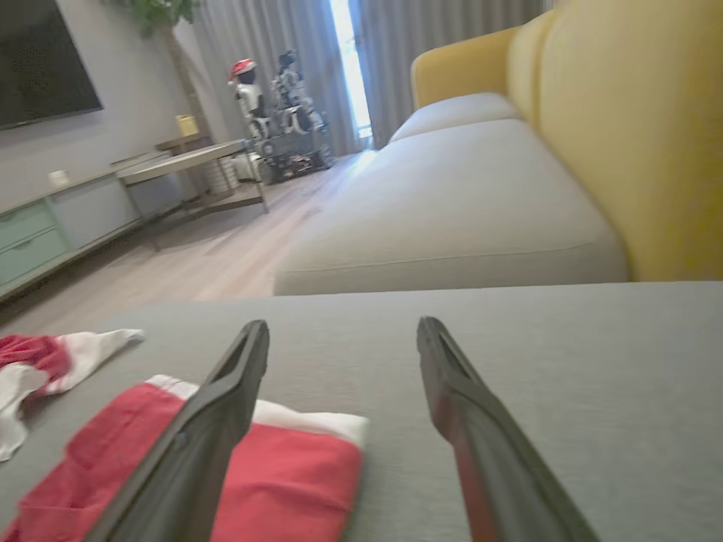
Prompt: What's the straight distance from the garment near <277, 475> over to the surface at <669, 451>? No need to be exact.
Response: 0.21 meters

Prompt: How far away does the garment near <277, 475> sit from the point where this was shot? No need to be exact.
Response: 0.18 meters

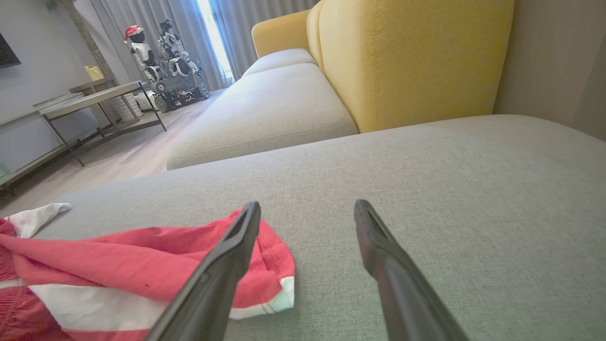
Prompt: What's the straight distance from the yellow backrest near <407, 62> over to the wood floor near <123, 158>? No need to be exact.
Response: 2.09 meters

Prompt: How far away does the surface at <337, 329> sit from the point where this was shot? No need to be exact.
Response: 0.17 meters

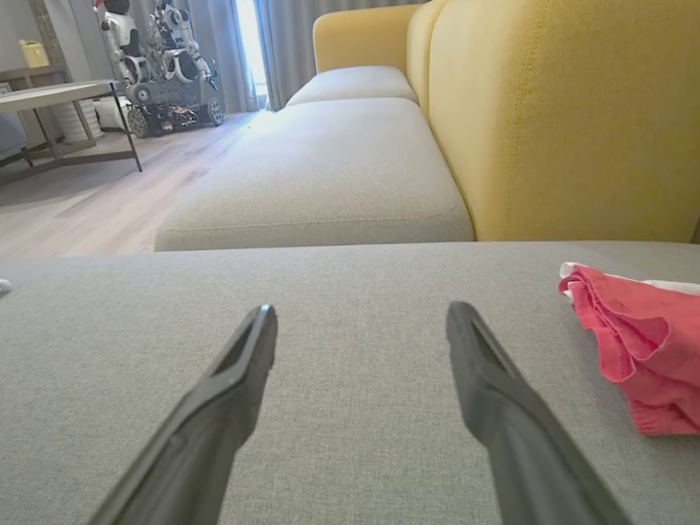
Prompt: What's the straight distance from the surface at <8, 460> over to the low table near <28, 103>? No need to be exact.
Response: 2.24 meters

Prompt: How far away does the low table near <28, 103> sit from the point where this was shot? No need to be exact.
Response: 1.94 meters

